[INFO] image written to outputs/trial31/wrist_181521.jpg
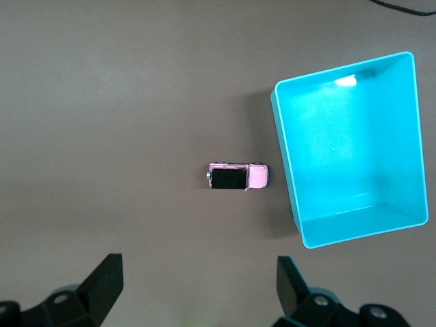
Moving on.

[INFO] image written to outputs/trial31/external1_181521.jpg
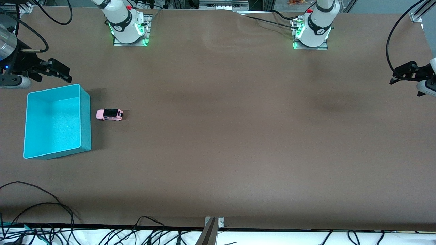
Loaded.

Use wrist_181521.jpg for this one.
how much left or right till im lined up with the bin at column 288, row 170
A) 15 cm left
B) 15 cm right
B
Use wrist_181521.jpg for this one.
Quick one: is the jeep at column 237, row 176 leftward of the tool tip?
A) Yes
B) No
B
